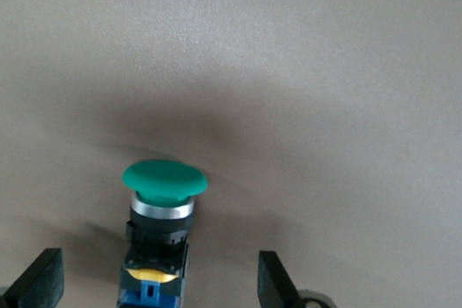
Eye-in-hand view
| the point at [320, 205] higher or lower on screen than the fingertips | higher |
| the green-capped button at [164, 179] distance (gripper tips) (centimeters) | 4.2 |
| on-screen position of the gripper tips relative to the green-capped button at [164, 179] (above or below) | below |
